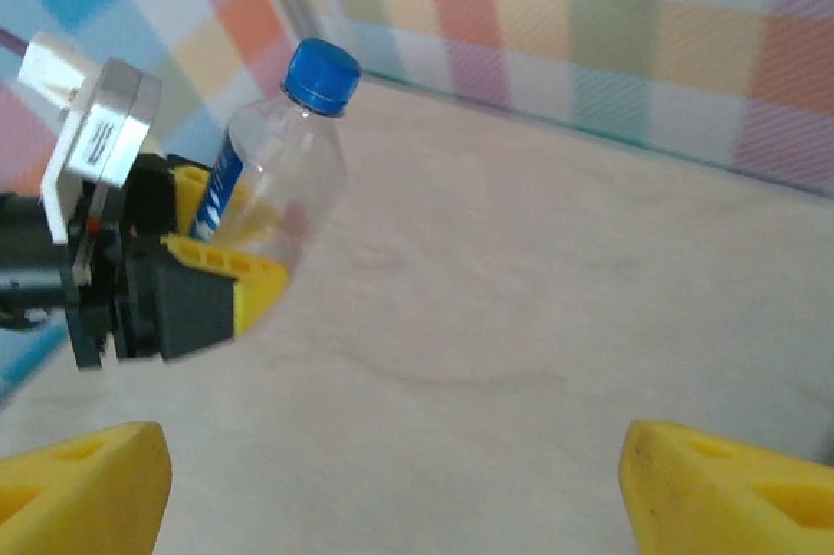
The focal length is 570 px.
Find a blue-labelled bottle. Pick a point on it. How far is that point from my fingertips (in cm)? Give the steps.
Where the fingertips would meet: pixel (394, 452), depth ~ 9.3 cm
Blue-labelled bottle: pixel (275, 183), depth ~ 25.5 cm
Forward = object depth - fingertip depth = 25.5 - 9.3 = 16.2 cm
Right of the fingertips ~ -5.1 cm
Down from the fingertips ~ -6.0 cm
Straight-line distance = sqrt(forward**2 + right**2 + down**2) = sqrt(16.2**2 + (-5.1)**2 + (-6.0)**2) = 18.0 cm
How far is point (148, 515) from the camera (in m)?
0.087
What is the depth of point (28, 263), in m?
0.249
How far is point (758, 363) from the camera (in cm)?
45.2
